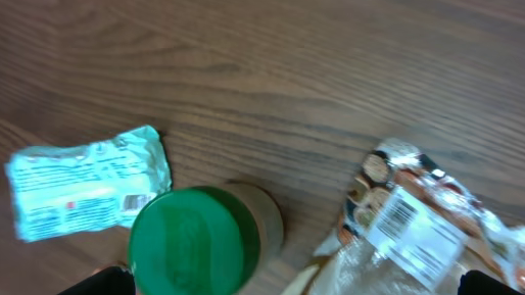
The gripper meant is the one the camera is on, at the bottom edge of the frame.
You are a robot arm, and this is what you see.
How much left-right adjustment before the fingers are lined up with the teal packet @ 85,186? Measure in cm.
16.3 cm to the left

Along the line the hand is pointing, how far ahead of the fingertips does the green lid @ 194,239 lie? Measure in cm.
6.2 cm

Could you work out how far sideways the hand must move to line up with the green lid @ 194,239? Measure in cm.
5.3 cm to the left

